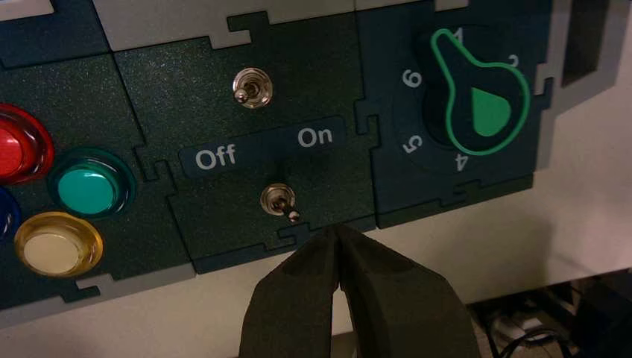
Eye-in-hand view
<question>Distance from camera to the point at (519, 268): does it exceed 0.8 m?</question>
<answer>No.</answer>
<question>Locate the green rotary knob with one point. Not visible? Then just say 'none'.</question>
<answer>(477, 93)</answer>
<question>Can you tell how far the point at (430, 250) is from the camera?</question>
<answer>Around 0.313 m.</answer>
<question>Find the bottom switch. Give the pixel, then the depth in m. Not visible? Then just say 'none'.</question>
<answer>(280, 201), 0.157 m</answer>
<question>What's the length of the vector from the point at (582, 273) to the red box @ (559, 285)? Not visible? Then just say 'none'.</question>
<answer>none</answer>
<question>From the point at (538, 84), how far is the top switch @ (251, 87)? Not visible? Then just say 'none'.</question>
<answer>Around 0.149 m.</answer>
